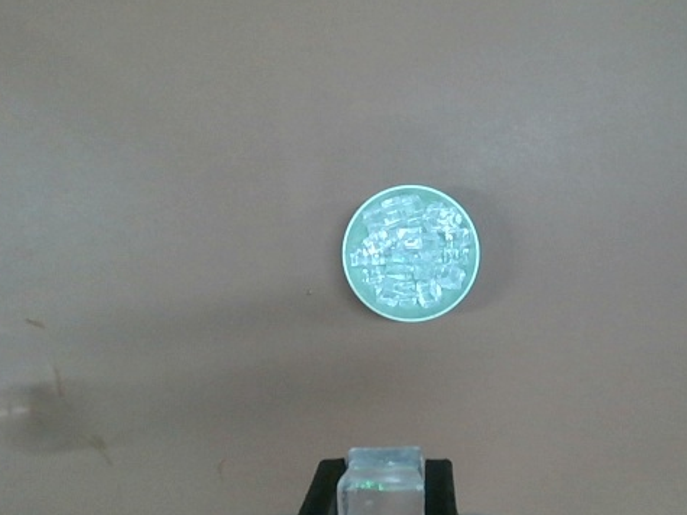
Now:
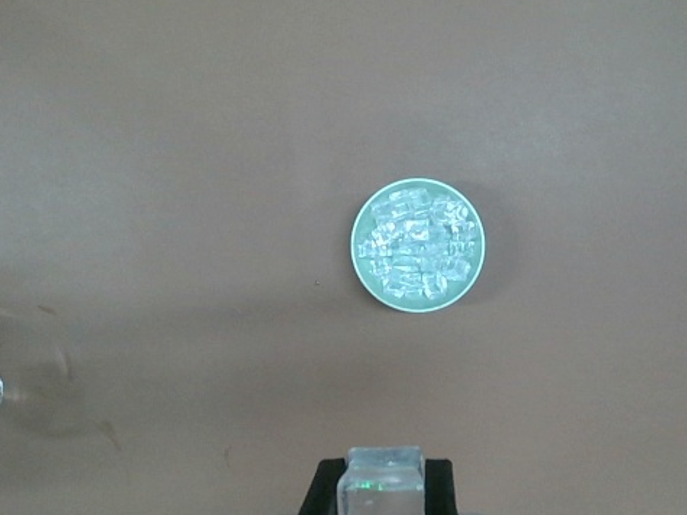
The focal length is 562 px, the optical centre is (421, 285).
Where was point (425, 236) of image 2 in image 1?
[419, 244]
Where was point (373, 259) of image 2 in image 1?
[366, 268]
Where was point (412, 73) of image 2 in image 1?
[403, 77]
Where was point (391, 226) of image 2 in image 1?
[383, 234]
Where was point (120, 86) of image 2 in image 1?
[106, 94]
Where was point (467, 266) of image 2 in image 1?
[462, 274]
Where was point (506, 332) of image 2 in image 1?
[503, 339]
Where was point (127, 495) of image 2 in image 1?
[120, 510]
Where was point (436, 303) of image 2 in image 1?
[430, 311]
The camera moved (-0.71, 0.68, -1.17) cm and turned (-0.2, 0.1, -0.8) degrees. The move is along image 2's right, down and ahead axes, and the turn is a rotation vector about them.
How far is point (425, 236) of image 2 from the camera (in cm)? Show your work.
Same point in image 1: (419, 244)
Lens distortion: small
Corrected for the turn = (419, 244) rotated by (0.2, -0.1, 0.8) degrees = (419, 242)
Parallax in x = 419 - 425 = -6 px, too small to triangulate
Estimated depth ≈ 57.6 cm
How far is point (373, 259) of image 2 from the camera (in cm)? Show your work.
Same point in image 1: (366, 268)
Lens distortion: small
Corrected for the turn = (366, 268) rotated by (0.2, -0.1, 0.8) degrees = (365, 265)
Parallax in x = 365 - 373 = -8 px, too small to triangulate
Estimated depth ≈ 57.4 cm
